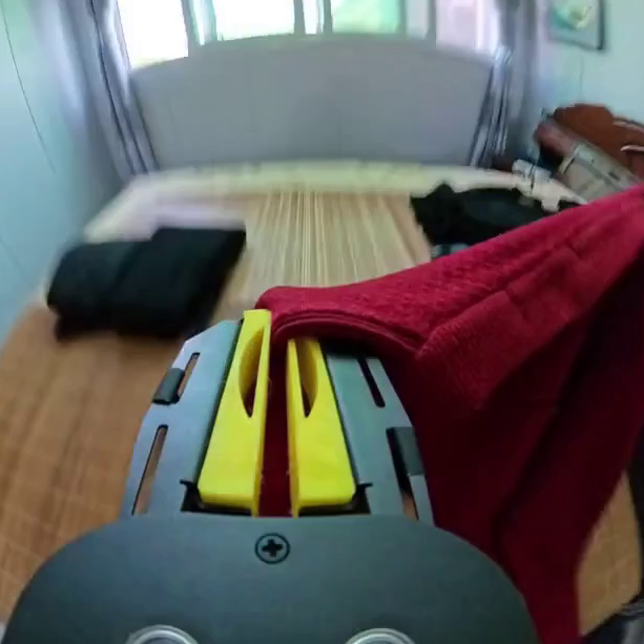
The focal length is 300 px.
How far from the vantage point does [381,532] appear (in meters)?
0.050

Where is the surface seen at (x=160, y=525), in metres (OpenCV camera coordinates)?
(-0.029, 0.040, 0.043)

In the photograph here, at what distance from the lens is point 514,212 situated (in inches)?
22.15

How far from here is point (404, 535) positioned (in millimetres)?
50

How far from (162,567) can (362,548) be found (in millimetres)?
37

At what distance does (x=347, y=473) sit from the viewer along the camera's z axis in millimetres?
67

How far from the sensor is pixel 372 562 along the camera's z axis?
0.147 feet

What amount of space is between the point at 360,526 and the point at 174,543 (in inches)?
1.40

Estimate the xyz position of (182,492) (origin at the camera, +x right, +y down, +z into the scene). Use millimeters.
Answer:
(-30, 39, 55)

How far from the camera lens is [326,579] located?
0.041 m

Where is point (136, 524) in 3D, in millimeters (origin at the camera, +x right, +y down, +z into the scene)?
(-34, 40, 42)

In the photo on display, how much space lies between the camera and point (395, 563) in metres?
0.045

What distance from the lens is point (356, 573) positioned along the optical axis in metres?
0.043

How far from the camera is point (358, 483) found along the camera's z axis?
6.5 centimetres

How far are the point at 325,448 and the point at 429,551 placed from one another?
35 millimetres
